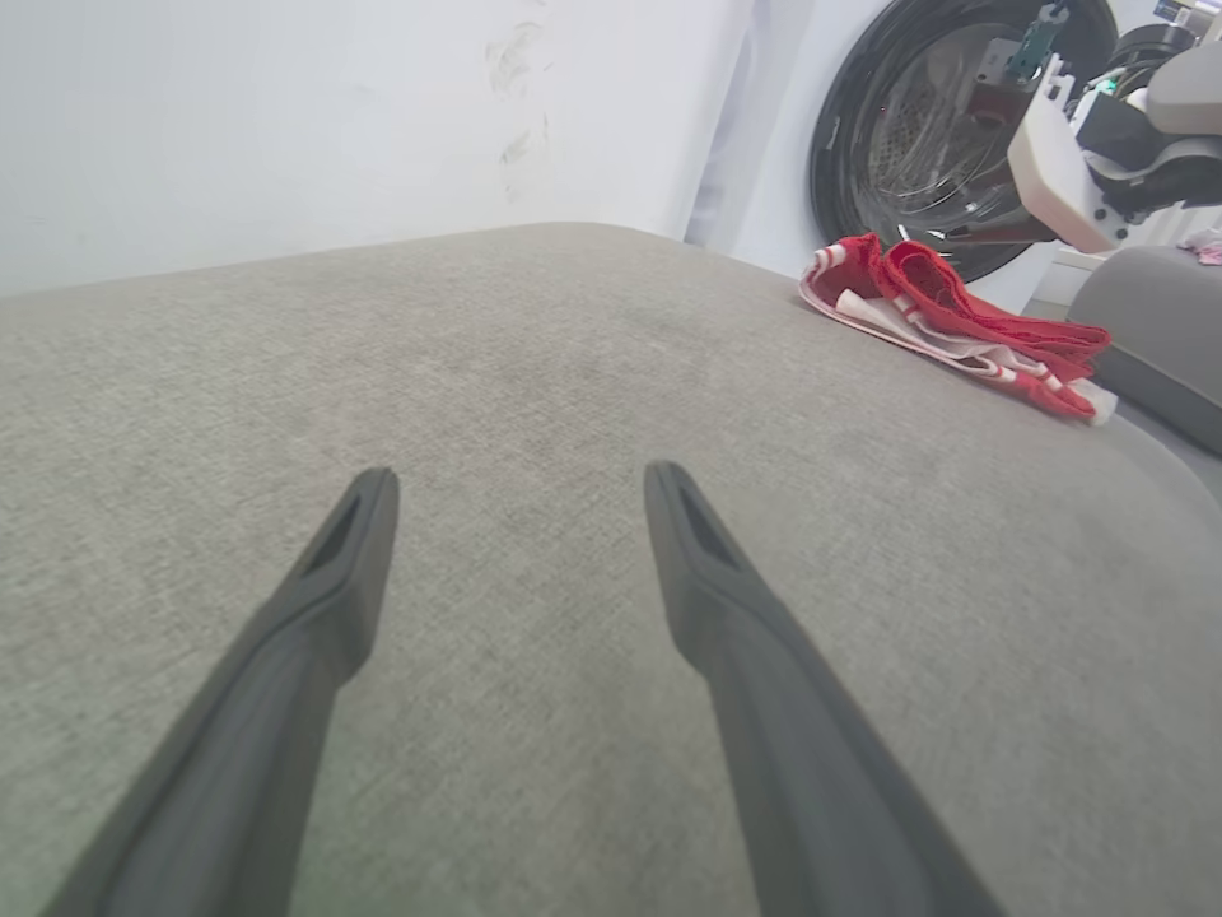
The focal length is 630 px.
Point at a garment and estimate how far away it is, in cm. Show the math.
Location: (947, 320)
Edges: (815, 254), (1091, 373)
Size in pixels = √((1091 − 815)² + (373 − 254)²) = 301 px
Physical size ≈ 16.5 cm
Distance from the camera = focal length × physical size ÷ size in pixels = 630 × 16.5 ÷ 301 = 34.5 cm
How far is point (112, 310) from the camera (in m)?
0.24
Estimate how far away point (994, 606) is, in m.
0.18
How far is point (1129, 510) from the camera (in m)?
0.25
